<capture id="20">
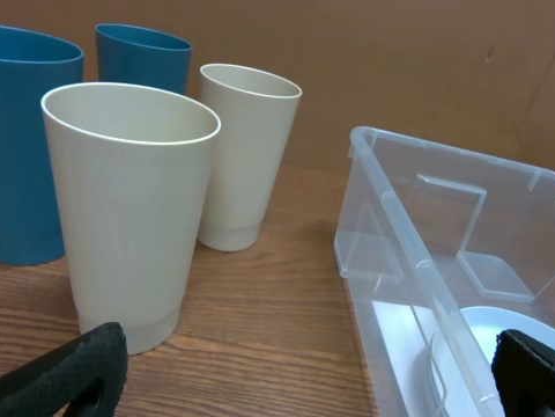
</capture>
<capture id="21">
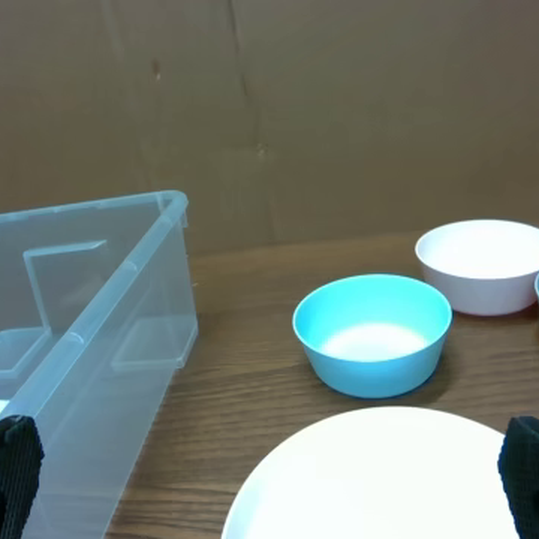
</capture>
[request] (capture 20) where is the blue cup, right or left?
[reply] Left.
